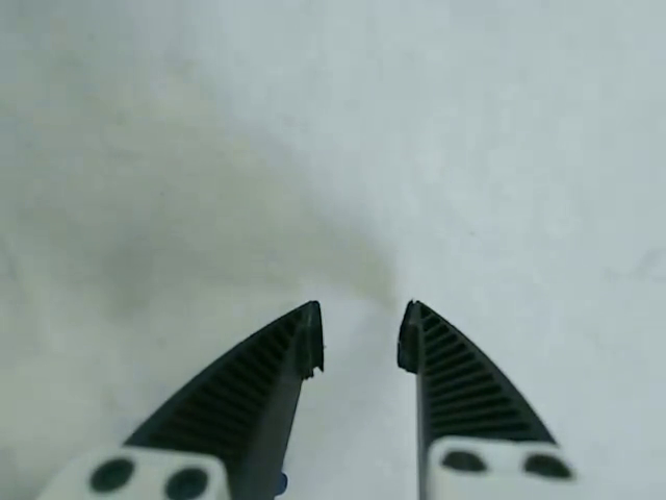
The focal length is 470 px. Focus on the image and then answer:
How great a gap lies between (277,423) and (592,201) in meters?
0.093

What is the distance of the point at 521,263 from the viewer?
12.6 cm

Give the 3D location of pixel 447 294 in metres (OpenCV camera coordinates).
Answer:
(0.029, 0.012, 0.131)

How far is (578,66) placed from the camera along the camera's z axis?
10.7 centimetres

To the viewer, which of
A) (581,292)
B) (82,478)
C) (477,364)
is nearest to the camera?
(82,478)

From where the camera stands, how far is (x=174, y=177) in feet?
0.397

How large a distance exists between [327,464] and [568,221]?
107mm

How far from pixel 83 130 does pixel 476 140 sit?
0.318 ft

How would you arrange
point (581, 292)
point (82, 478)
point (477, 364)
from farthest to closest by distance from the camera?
point (581, 292)
point (477, 364)
point (82, 478)

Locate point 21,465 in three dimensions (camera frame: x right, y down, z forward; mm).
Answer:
(-113, 75, 163)

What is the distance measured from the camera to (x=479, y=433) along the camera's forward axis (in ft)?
0.271

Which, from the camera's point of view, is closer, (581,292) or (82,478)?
(82,478)

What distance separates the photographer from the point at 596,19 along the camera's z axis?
0.103m

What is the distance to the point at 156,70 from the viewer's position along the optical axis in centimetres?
11.1

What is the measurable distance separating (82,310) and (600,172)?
0.479 feet

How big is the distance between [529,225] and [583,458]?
8.4 cm

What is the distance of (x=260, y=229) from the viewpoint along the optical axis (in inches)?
4.95

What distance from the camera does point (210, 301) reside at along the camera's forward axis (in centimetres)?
13.5

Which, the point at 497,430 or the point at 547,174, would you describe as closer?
the point at 497,430

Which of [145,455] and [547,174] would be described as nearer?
[145,455]

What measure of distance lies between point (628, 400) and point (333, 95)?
0.124 meters

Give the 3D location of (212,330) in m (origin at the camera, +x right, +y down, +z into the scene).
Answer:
(-0.039, 0.024, 0.139)

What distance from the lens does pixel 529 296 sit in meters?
0.130
